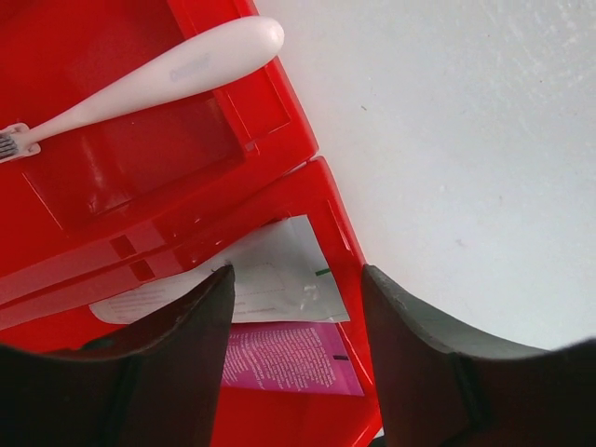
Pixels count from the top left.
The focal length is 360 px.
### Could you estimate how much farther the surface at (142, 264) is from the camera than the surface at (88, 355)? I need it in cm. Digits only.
4.9

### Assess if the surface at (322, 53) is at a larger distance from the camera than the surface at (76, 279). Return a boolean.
true

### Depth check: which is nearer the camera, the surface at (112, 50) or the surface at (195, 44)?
surface at (195, 44)

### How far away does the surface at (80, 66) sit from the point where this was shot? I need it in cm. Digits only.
17.7

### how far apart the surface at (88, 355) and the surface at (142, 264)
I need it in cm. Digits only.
5.1

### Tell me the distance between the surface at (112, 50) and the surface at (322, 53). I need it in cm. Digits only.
10.0

